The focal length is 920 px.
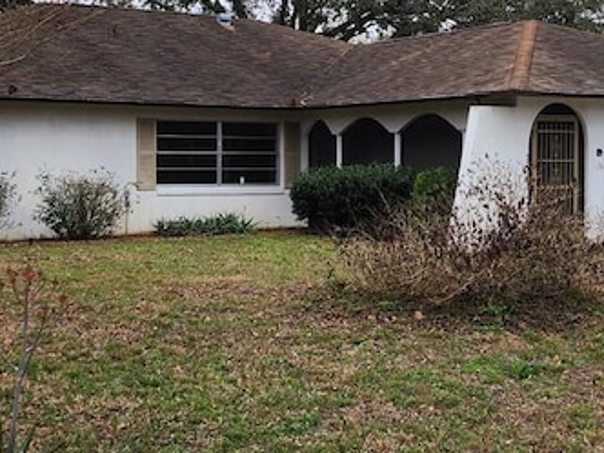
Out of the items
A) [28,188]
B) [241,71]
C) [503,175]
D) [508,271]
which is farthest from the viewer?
[241,71]

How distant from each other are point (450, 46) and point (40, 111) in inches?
333

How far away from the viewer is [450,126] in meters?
16.9

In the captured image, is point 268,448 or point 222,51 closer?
point 268,448

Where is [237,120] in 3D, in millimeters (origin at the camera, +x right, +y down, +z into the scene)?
(-1359, -2232, 19586)

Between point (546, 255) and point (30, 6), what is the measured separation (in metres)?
5.10

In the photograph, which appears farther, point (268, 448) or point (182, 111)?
point (182, 111)

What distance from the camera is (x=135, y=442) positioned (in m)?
5.33

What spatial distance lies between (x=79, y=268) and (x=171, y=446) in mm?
7629

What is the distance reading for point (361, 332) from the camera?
26.4 feet

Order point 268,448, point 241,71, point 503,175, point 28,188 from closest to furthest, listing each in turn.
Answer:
point 268,448 < point 503,175 < point 28,188 < point 241,71

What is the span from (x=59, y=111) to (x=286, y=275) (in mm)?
8066

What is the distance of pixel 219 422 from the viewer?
5.66m

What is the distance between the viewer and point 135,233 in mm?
18296

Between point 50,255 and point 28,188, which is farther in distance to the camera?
point 28,188

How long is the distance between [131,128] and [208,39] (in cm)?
458

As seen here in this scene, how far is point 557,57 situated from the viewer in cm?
1709

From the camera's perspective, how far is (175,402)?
6.09 m

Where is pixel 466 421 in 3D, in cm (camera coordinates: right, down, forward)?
(102, 120, 567)

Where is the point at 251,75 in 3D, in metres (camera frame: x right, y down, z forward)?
(-1.10, -3.35, 20.53)

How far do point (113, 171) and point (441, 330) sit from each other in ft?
37.3

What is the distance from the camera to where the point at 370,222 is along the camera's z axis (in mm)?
15916

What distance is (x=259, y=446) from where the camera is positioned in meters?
5.27
